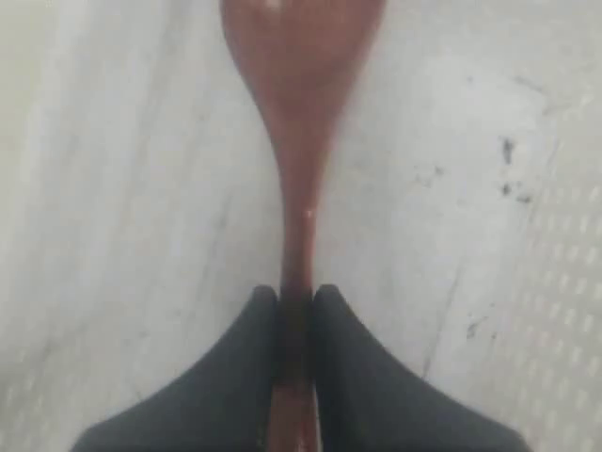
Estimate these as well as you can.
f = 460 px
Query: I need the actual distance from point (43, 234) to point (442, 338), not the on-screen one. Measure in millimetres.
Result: Around 168 mm
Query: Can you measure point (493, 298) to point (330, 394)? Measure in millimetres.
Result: Around 130 mm
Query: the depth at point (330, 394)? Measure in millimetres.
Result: Around 86 mm
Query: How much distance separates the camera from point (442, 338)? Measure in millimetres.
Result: Around 194 mm
